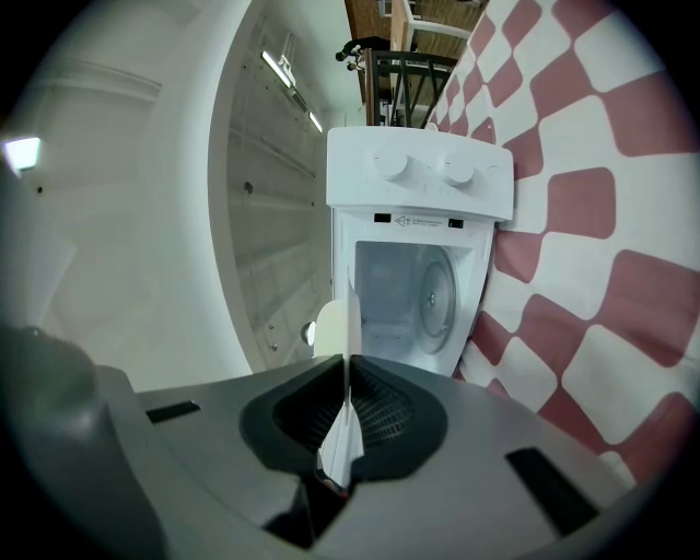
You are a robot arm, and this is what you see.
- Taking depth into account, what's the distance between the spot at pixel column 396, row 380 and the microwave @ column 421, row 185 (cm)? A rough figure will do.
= 19
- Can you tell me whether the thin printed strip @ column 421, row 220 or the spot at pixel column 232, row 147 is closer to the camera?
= thin printed strip @ column 421, row 220
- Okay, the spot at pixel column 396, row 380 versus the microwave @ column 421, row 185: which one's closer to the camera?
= spot at pixel column 396, row 380
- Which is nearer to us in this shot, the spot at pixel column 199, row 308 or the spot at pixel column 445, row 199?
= spot at pixel column 445, row 199
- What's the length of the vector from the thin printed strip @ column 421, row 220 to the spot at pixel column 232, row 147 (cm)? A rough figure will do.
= 339
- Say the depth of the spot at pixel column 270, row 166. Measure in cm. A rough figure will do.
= 300
